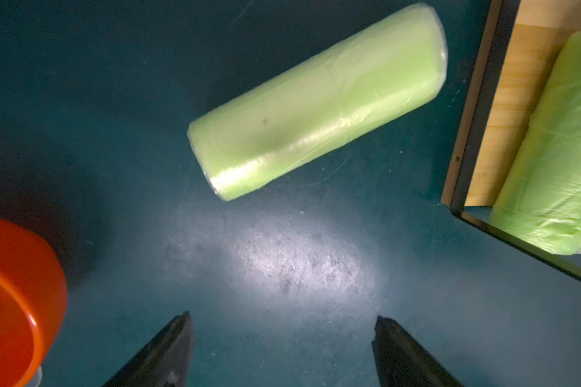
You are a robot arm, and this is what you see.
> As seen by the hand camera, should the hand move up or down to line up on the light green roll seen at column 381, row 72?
up
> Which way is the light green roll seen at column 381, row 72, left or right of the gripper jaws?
right
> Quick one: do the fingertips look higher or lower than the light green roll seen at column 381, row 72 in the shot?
lower
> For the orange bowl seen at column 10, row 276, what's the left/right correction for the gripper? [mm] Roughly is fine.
left by 133
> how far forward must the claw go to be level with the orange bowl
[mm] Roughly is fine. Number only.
22
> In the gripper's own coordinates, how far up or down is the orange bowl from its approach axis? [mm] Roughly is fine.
up by 6
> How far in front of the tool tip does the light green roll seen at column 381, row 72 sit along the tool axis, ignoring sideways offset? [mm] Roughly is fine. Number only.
71
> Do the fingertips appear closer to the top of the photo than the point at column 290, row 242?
no
